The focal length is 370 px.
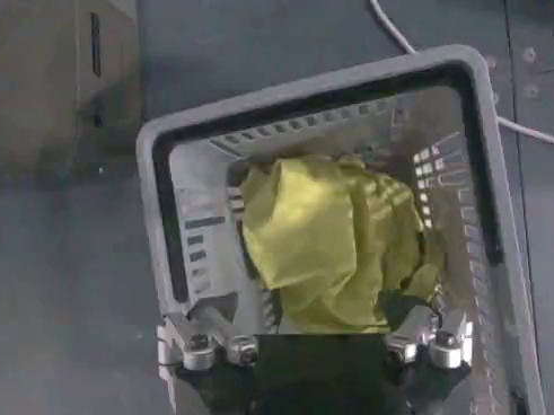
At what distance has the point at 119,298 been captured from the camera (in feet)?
1.68

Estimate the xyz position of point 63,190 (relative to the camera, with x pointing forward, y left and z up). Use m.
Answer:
(0.524, 0.295, 0.024)

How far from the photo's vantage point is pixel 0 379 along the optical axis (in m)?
0.57

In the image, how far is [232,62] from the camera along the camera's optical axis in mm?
457

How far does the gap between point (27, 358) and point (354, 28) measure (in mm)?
636

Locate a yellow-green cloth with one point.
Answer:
(323, 238)

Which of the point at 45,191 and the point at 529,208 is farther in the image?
the point at 45,191

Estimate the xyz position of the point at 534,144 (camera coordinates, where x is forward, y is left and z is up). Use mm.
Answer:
(371, -264, 64)

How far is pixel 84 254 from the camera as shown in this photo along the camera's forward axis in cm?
52.1

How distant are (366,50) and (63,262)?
19.15 inches

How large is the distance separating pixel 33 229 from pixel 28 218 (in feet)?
0.06

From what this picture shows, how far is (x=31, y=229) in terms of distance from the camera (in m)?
0.54

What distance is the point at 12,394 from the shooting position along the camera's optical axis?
1.853ft

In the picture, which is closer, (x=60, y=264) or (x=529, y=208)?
(x=529, y=208)

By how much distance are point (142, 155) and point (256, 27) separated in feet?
0.83

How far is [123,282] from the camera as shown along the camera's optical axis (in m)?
0.51

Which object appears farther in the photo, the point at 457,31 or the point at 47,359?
the point at 47,359

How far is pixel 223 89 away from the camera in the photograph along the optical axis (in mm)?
461
